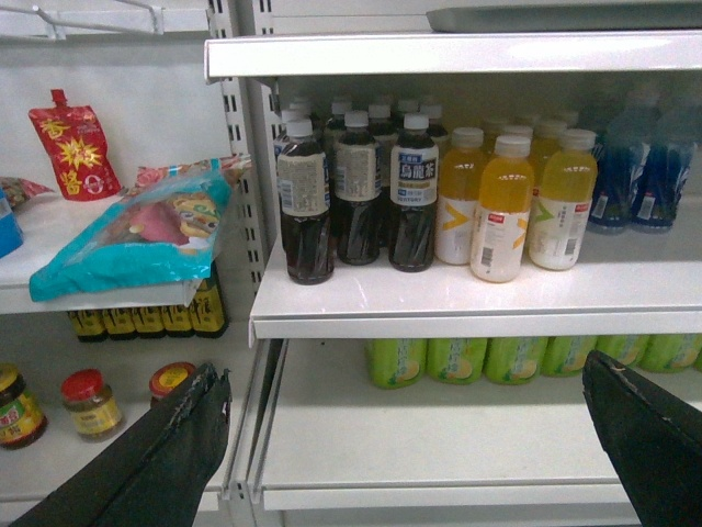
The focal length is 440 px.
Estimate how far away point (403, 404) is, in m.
0.760
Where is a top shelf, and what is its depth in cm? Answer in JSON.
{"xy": [439, 53], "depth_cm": 39.4}
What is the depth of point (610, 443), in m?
0.092
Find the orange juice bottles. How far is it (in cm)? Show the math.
Location: (505, 210)
Edges: (491, 281), (514, 136)
Apparent size = sqrt((514 - 491)^2 + (281 - 136)^2) = 147 px
Real size ≈ 18.8 cm
Depth = focal length * real size / apparent size = 440 * 18.8 / 147 = 56.3 cm
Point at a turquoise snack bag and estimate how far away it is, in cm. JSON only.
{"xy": [133, 235], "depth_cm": 52.6}
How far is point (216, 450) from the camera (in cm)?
10.7
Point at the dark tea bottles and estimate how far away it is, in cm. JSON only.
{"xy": [357, 198], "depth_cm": 59.8}
